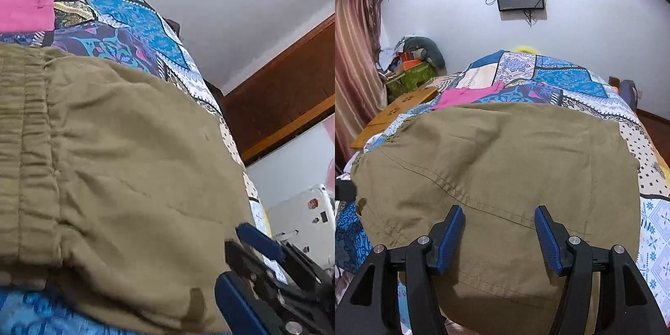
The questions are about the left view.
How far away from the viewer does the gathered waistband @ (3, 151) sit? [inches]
approximately 3.7 in

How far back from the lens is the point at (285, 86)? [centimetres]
approximately 205.6 cm

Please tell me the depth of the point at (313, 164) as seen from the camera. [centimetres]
approximately 129.1 cm

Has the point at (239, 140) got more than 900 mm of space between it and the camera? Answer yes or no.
yes

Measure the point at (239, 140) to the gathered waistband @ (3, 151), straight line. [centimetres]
approximately 235.7 cm

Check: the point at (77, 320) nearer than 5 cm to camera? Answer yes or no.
no

